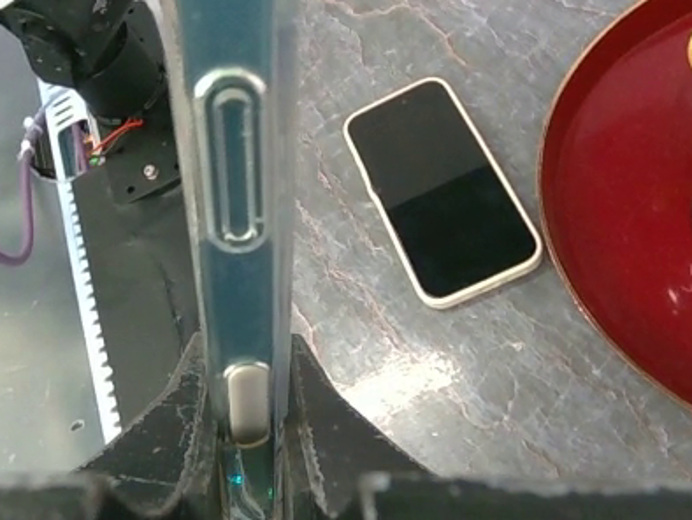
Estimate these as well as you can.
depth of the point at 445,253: 0.414 m
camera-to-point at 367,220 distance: 0.446 m
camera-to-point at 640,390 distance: 0.369 m
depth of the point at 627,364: 0.375 m
